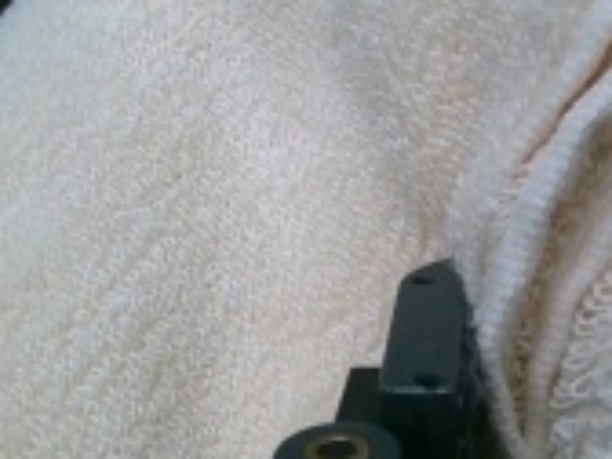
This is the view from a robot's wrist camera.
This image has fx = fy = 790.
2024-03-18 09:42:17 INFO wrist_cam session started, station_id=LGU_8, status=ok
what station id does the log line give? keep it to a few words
LGU_8
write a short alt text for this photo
black gripper against pale, fuzzy looped fabric
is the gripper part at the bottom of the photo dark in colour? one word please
yes
Ranking the point located at <256, 224> and the point at <333, 449> by distance from the camera, which comes out farther?
the point located at <256, 224>
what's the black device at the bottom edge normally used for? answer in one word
gripping
